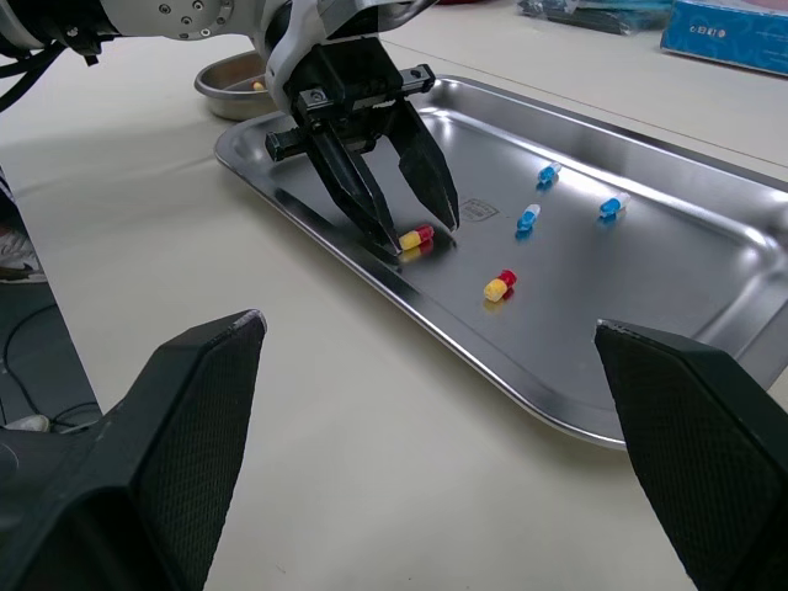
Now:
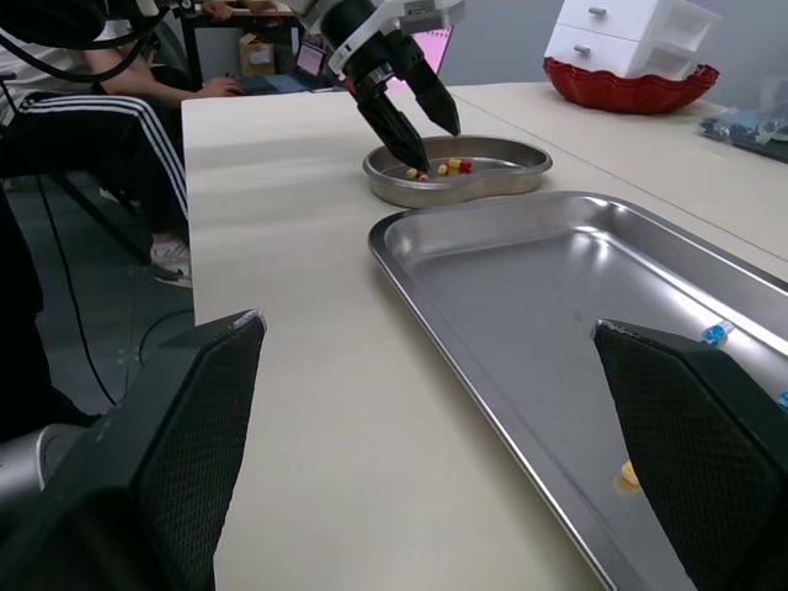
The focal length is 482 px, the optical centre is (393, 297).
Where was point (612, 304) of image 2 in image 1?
[460, 169]
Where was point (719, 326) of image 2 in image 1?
[549, 165]
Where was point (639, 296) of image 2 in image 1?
[482, 157]
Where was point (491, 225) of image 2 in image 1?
hidden
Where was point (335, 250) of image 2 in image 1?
[185, 174]
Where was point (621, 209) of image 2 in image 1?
[455, 85]
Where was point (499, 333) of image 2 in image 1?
hidden
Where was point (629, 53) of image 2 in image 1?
out of view
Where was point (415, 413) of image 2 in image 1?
[296, 293]
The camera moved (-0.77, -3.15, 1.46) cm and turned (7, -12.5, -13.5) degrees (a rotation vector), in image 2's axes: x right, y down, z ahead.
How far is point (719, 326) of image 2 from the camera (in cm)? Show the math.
Same point in image 1: (549, 165)
Lens distortion: small
With the camera's turn undone = (549, 165) rotated by (-7, 12.5, 13.5) degrees = (693, 272)
Parallax in y = 272 - 326 = -54 px
Pixels from centre = 272 - 297 = -25 px
Depth = (focal length * move down - pixels from centre * move ahead) / parallax = (482 * (-3.15) - (-25) * 1.46) / (-54) = (-1518.3 - (-36.5)) / (-54) = -1481.8 / (-54) = 27.4 cm
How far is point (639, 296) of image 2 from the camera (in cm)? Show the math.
Same point in image 1: (482, 157)
Lens distortion: small
With the camera's turn undone = (482, 157) rotated by (-7, 12.5, 13.5) degrees = (618, 249)
Parallax in y = 249 - 296 = -47 px
Pixels from centre = 249 - 297 = -48 px
Depth = (focal length * move down - pixels from centre * move ahead) / parallax = (482 * (-3.15) - (-48) * 1.46) / (-47) = (-1518.3 - (-70.08)) / (-47) = -1448.22 / (-47) = 30.8 cm
